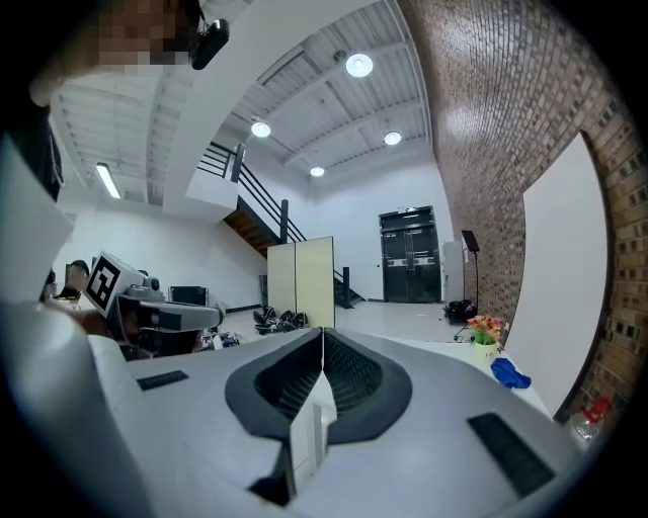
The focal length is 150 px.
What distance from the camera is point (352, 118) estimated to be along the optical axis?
13.060 feet

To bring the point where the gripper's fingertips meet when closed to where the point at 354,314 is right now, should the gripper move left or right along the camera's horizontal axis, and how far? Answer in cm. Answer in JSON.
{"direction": "right", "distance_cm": 82.7}

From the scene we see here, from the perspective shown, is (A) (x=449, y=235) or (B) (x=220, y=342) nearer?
(B) (x=220, y=342)

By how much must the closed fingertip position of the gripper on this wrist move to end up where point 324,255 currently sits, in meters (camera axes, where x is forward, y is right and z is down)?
(2.693, 0.000, -0.043)

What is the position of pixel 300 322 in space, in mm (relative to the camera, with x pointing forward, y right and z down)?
(2732, -468, 1281)

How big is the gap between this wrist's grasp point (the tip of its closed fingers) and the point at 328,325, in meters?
2.803

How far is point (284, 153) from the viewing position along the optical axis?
5.481m

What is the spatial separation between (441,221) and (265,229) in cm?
547.0

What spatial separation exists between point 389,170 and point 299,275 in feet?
17.356

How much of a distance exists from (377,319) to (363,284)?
2225 mm

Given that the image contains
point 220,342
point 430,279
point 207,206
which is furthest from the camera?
point 430,279

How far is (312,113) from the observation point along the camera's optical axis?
3.767m

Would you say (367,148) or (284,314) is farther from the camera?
(367,148)

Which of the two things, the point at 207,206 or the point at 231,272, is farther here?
the point at 231,272

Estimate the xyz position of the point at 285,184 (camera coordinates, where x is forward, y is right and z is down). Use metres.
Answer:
(5.723, -1.607, -2.839)

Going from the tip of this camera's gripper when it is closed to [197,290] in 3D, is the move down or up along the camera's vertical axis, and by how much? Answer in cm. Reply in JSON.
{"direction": "down", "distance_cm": 76.6}

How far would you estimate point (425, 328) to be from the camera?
252.2 centimetres

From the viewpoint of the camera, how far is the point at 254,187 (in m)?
3.468

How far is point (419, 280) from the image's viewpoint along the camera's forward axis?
15.171 ft

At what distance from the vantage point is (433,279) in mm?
4345

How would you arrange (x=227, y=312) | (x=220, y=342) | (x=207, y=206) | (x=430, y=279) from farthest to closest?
(x=430, y=279)
(x=227, y=312)
(x=207, y=206)
(x=220, y=342)

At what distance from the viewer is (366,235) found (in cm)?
570.4

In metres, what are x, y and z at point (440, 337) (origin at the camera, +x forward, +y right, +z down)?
(2.015, 1.956, 1.394)

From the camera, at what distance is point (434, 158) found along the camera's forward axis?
4.302m

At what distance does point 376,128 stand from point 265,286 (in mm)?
6670

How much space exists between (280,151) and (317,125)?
1.870 meters

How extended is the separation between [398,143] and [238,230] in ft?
21.833
